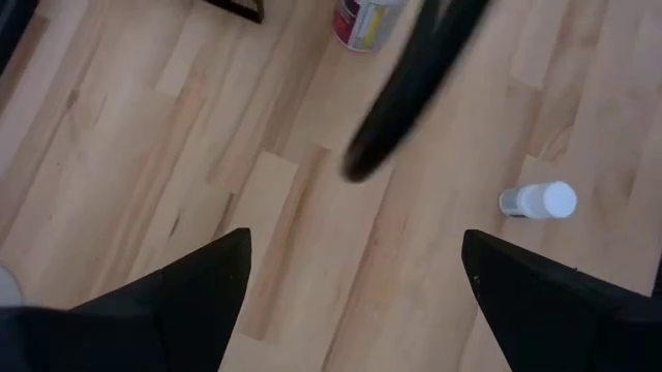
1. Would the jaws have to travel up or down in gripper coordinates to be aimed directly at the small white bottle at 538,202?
Down.
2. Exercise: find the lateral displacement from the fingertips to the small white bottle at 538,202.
Right by 18.2 centimetres.
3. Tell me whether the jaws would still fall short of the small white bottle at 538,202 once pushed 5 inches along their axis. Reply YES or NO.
YES.
